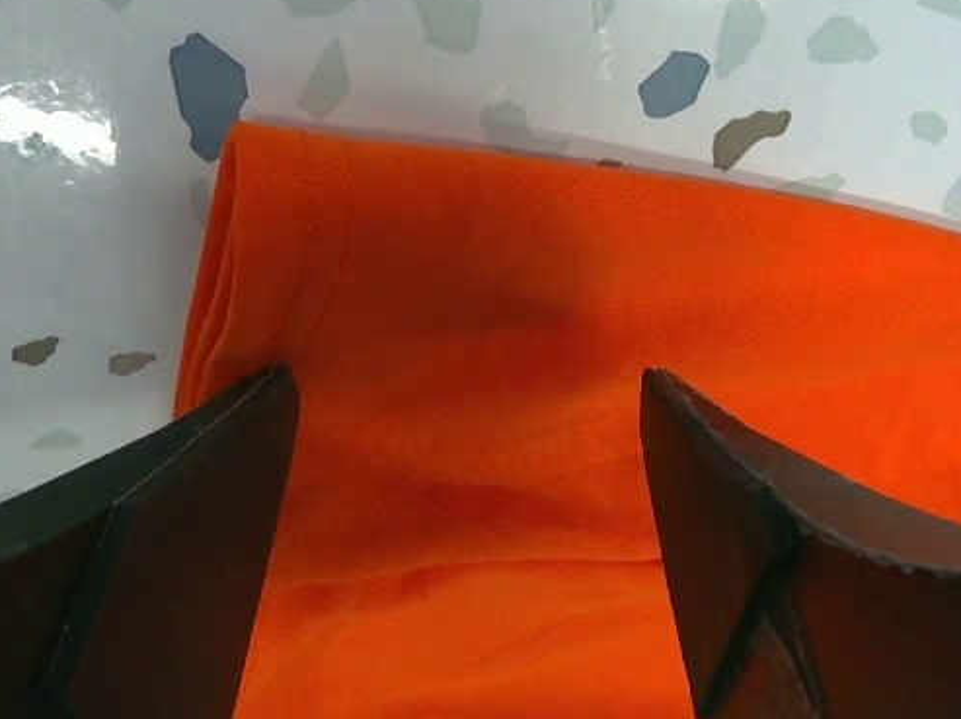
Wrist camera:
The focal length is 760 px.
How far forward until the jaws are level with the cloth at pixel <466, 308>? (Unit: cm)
1.2
